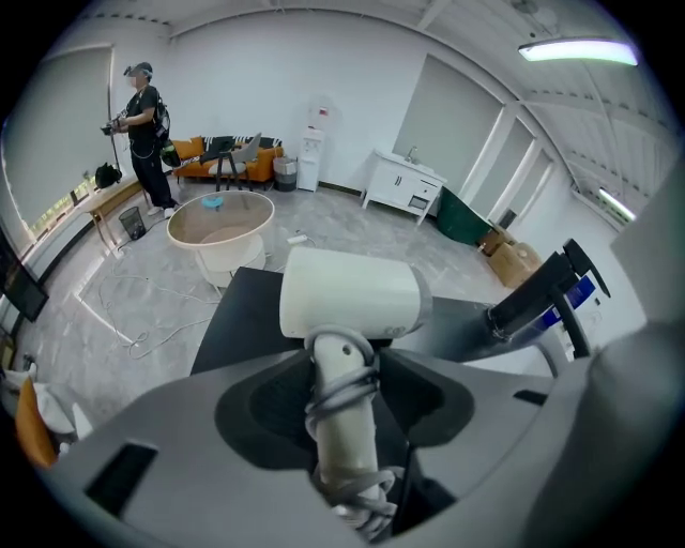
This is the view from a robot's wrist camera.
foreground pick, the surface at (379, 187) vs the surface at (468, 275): The surface at (468, 275).
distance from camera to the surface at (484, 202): 2.31 meters.
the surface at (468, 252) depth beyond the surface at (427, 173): 0.39 meters.
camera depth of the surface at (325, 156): 1.99 meters.
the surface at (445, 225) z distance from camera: 2.20 meters.
